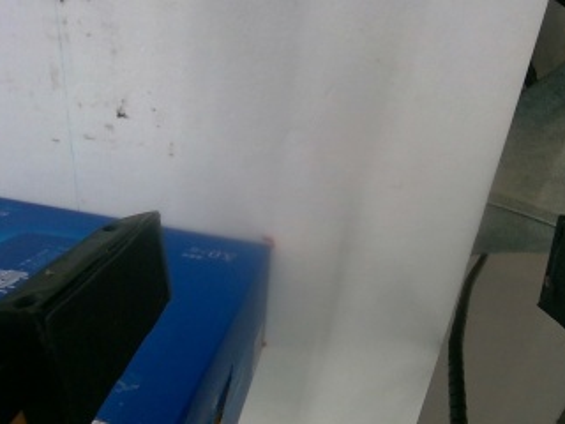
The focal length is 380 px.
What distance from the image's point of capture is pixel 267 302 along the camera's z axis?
0.30 meters

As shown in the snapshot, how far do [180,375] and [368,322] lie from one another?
166 millimetres

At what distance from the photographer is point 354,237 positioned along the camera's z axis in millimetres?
270

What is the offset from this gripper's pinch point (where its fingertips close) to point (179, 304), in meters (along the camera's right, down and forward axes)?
(-0.076, 0.044, 0.103)

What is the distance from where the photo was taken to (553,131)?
318 mm

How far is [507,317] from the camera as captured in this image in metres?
0.91

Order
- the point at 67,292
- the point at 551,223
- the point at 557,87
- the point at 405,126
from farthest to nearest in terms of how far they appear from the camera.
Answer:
the point at 557,87 > the point at 551,223 > the point at 405,126 > the point at 67,292

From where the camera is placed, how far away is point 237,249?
0.27 metres

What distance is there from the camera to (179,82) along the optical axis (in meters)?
0.26

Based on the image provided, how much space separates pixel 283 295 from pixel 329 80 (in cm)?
16.2

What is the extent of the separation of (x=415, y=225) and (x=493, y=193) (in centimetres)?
11.7

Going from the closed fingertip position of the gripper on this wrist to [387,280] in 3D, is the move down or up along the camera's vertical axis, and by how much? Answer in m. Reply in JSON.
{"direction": "down", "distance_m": 0.044}

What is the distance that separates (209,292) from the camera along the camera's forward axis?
0.23 metres

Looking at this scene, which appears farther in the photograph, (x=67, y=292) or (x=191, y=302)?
(x=191, y=302)

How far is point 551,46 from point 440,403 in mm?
1011

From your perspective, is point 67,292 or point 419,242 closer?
point 67,292

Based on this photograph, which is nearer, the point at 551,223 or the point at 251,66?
the point at 251,66

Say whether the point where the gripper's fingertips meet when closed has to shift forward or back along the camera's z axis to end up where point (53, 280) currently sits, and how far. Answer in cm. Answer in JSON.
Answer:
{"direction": "back", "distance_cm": 4.4}

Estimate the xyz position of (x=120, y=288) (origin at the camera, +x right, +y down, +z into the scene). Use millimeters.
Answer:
(-31, 15, 78)

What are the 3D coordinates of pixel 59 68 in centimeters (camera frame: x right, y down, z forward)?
(-15.0, -9.7, 26.9)

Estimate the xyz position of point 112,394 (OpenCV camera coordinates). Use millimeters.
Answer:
(-66, 72, 155)

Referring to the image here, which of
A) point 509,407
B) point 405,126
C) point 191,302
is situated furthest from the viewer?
point 509,407

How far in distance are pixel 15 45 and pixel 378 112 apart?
0.806ft

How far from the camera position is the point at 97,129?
0.28m

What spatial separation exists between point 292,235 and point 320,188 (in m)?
0.04

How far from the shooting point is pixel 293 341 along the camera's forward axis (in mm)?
312

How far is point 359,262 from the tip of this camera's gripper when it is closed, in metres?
0.17
